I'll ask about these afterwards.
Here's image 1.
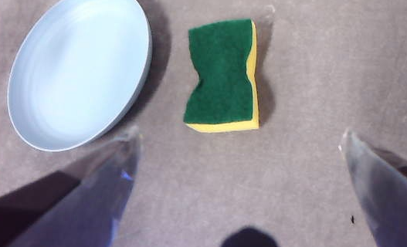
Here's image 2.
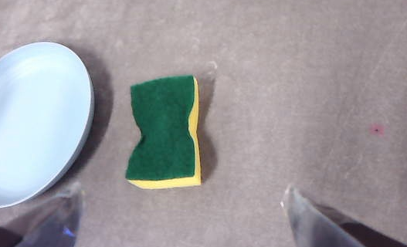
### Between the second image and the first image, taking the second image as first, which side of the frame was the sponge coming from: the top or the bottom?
The bottom.

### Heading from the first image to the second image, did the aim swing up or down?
Up.

